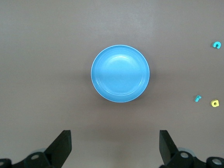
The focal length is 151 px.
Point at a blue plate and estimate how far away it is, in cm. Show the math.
Pixel: (120, 74)
Opposite edges: (90, 74), (149, 74)
Apparent size = 149 - 90 = 59 px
True size ≈ 20.0 cm
Distance = focal length × true size / apparent size = 151 × 20.0 / 59 = 51.2 cm
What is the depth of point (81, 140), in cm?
58.6
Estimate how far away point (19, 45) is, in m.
0.509
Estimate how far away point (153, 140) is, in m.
0.587
